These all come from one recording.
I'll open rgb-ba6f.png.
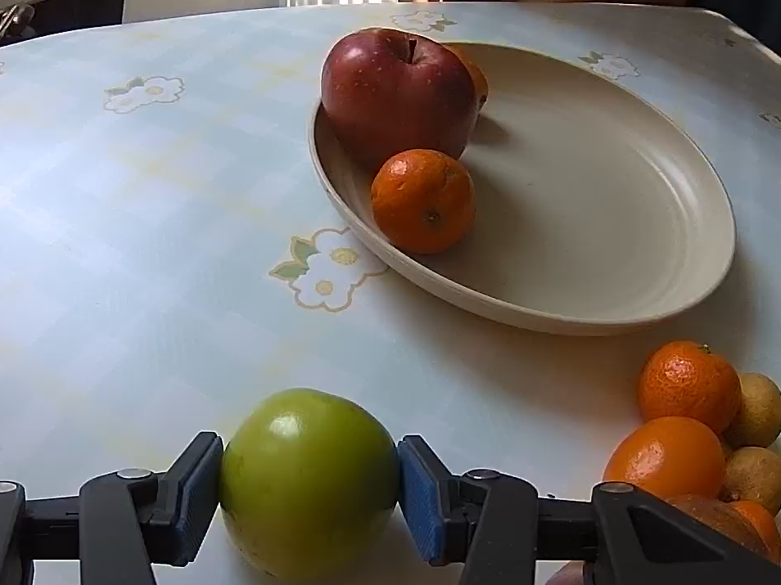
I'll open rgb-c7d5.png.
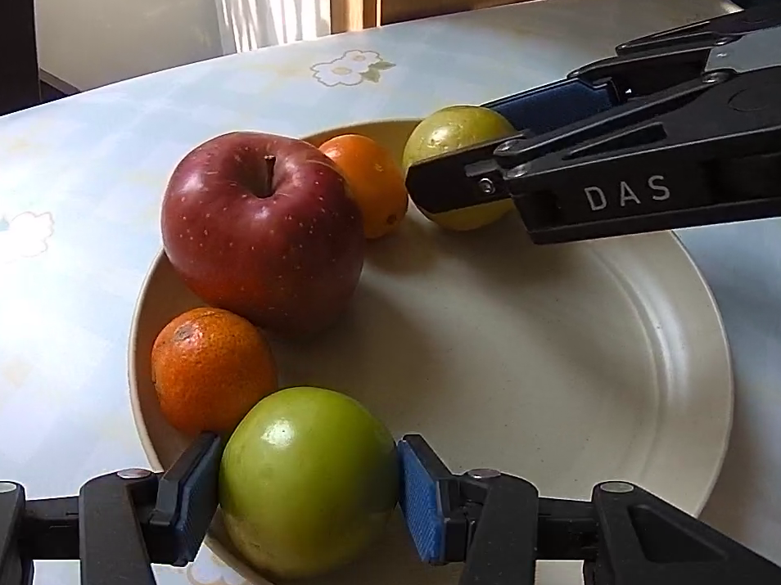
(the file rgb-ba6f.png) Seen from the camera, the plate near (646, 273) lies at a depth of 9.0 inches.
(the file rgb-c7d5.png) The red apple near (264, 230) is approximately 2.5 inches in width.
